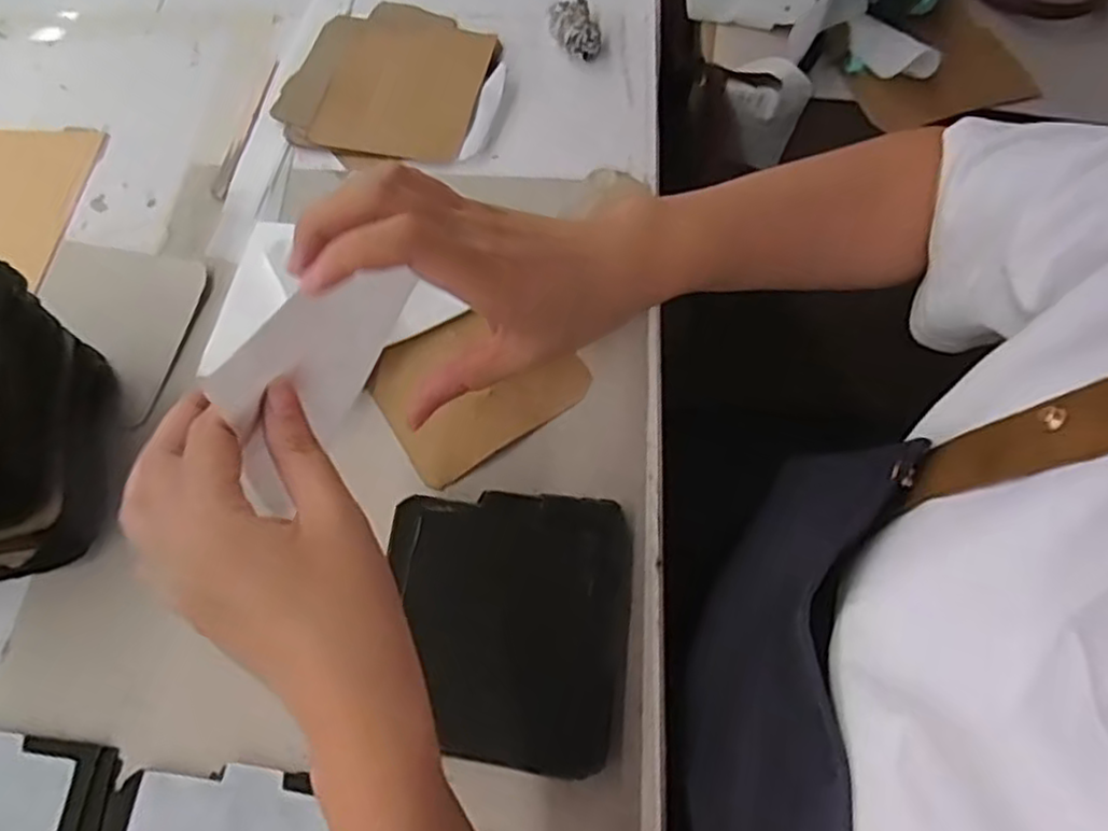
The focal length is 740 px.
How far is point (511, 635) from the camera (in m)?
0.385
